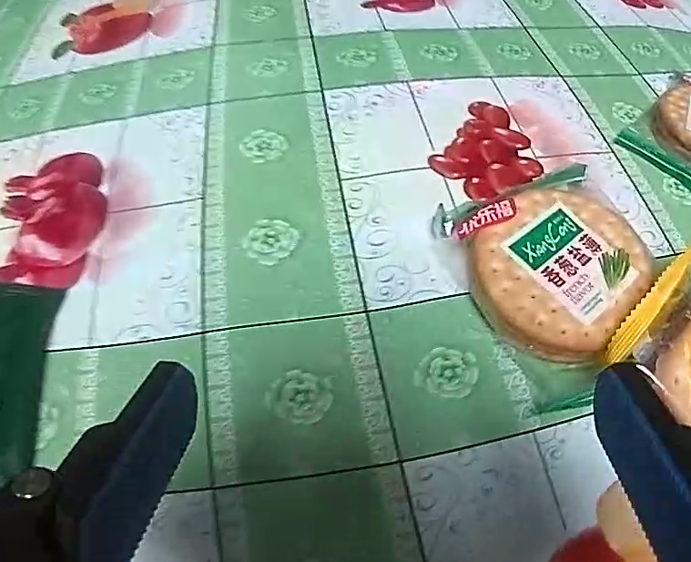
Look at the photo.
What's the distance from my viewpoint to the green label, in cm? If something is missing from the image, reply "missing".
18.7

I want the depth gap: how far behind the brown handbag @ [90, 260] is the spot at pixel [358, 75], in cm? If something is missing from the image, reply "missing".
missing

